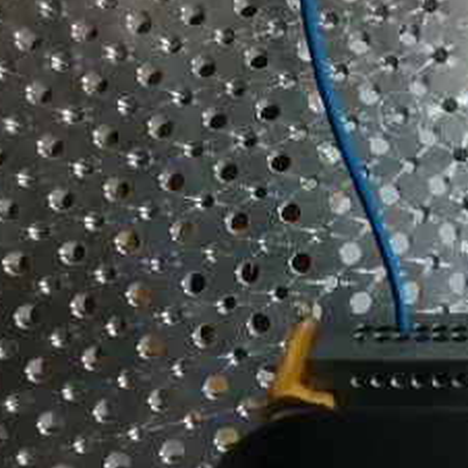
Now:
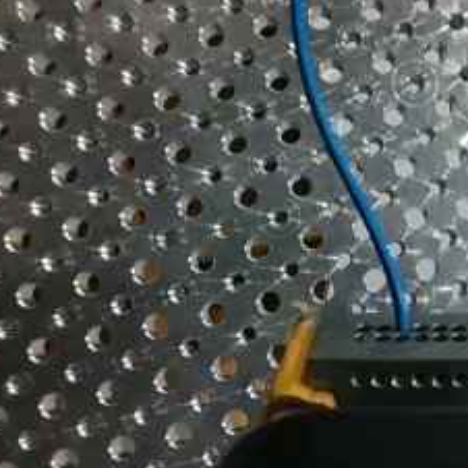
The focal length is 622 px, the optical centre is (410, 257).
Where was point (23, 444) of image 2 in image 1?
[22, 460]
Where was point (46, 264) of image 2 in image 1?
[44, 286]
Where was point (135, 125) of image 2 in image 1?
[130, 152]
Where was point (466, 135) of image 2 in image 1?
[449, 164]
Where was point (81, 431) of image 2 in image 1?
[78, 448]
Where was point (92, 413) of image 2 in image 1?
[88, 430]
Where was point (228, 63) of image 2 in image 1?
[220, 93]
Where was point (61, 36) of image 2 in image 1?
[57, 65]
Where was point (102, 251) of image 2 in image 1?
[98, 274]
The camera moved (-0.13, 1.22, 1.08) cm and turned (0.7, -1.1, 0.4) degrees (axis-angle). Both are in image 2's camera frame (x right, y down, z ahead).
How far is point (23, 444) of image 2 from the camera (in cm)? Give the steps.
Same point in image 1: (22, 460)
Lens distortion: small
Without the rotation = (22, 460) rotated by (-0.7, 1.1, -0.4) degrees = (38, 469)
Parallax in y = 469 - 444 = 25 px
Pixels from centre = 469 - 257 = 212 px
Depth = (focal length * move down - pixels from centre * move ahead) / parallax = (622 * 1.22 - 212 * 1.08) / 25 = (758.84 - 228.96) / 25 = 529.88 / 25 = 21.2 cm
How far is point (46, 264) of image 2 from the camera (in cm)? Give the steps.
Same point in image 1: (44, 286)
Lens distortion: small
Without the rotation = (44, 286) rotated by (-0.7, 1.1, -0.4) degrees = (60, 296)
Parallax in y = 296 - 264 = 32 px
Pixels from centre = 296 - 257 = 39 px
Depth = (focal length * move down - pixels from centre * move ahead) / parallax = (622 * 1.22 - 39 * 1.08) / 32 = (758.84 - 42.12) / 32 = 716.72 / 32 = 22.4 cm
